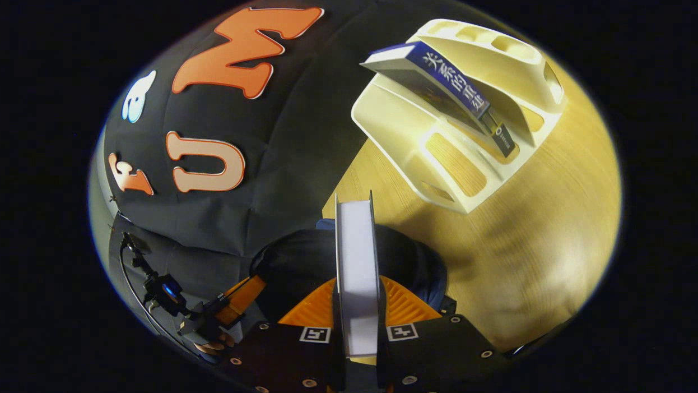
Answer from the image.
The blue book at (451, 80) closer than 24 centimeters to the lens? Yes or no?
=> Yes
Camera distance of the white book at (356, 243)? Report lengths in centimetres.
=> 13.0 centimeters
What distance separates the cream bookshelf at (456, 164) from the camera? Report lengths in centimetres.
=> 28.1 centimeters
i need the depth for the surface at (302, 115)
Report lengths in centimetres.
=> 45.3 centimeters
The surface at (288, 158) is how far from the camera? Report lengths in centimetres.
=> 56.6 centimeters
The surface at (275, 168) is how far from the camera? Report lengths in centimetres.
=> 58.3 centimeters
